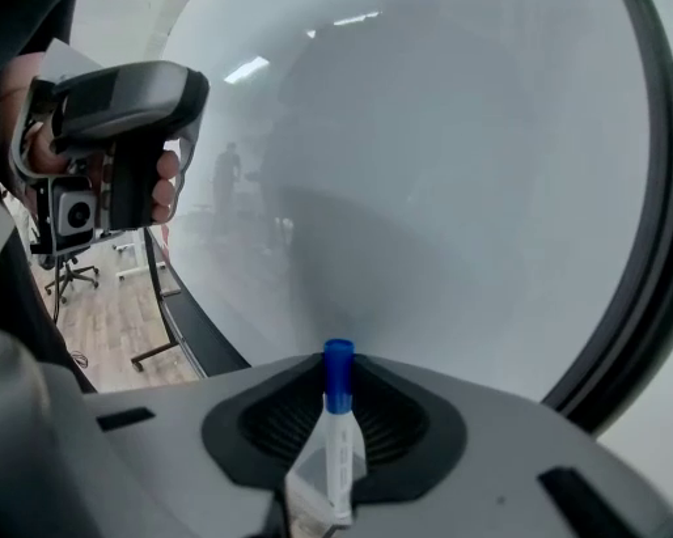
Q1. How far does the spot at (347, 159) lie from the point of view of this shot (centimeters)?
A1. Roughly 9.4 centimeters from the viewpoint.

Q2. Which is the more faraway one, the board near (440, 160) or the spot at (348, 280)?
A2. The spot at (348, 280) sits farther back.

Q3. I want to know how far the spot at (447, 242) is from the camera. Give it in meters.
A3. Roughly 0.078 meters.

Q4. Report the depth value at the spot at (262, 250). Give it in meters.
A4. The spot at (262, 250) sits about 0.151 meters away.

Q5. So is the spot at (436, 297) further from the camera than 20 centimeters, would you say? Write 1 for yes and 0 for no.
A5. 0

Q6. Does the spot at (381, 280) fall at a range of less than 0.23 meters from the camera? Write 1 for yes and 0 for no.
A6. 1

